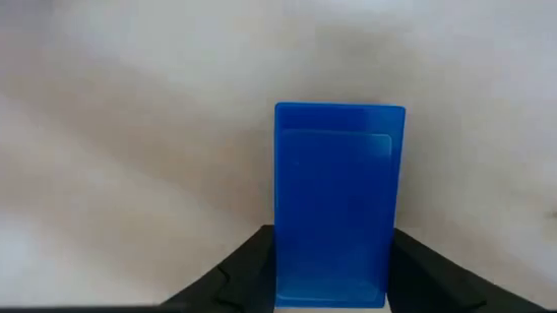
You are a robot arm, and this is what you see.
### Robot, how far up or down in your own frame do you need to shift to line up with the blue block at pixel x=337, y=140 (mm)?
36 up

